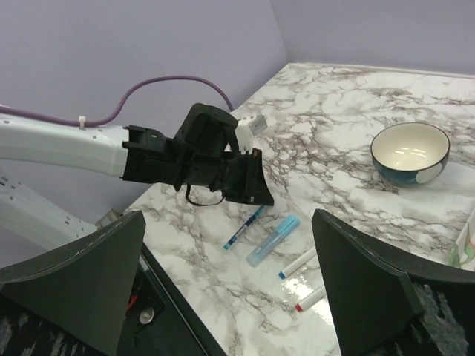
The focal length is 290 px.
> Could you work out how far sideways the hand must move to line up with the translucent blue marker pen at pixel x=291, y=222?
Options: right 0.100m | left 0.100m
right 0.100m
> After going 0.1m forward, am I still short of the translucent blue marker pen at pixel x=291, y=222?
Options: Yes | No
Yes
